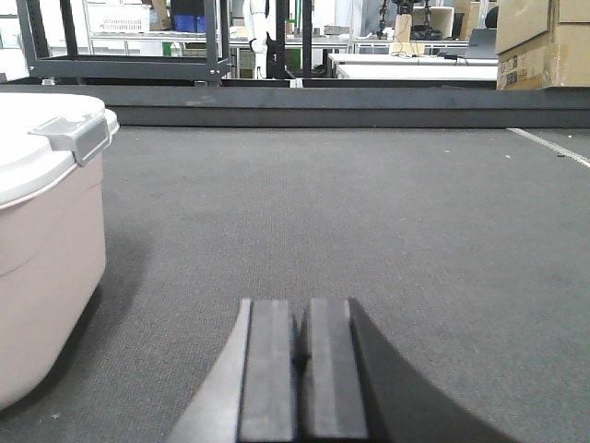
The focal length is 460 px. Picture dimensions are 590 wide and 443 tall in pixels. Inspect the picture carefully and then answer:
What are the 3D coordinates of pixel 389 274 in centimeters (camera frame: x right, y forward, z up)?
(8.9, 42.8, -6.5)

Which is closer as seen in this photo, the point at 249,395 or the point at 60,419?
the point at 249,395

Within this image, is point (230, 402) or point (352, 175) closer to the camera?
point (230, 402)

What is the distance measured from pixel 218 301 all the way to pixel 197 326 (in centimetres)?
3.5

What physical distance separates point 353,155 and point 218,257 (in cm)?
41.1

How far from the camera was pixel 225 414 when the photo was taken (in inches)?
2.94

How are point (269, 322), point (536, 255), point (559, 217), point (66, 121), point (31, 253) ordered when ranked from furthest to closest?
point (559, 217), point (536, 255), point (66, 121), point (31, 253), point (269, 322)

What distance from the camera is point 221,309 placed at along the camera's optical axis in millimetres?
374

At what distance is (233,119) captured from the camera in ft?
3.236

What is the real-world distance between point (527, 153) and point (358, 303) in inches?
31.72

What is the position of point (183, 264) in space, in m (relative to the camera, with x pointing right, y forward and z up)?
(-0.106, 0.444, -0.057)

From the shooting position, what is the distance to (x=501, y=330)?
351 mm

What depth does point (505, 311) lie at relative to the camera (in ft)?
1.227

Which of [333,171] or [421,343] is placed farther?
[333,171]

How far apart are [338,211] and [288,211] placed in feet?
0.206

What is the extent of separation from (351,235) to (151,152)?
0.464m

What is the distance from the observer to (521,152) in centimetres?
81.1

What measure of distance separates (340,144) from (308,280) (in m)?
0.499

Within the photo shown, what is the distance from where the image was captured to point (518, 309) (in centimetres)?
37.7

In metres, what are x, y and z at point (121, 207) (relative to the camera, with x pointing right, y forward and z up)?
(-0.218, 0.582, -0.002)

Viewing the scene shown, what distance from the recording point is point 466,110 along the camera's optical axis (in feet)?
3.256

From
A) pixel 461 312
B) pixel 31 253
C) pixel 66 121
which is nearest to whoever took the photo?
pixel 31 253

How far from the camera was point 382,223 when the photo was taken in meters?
0.534
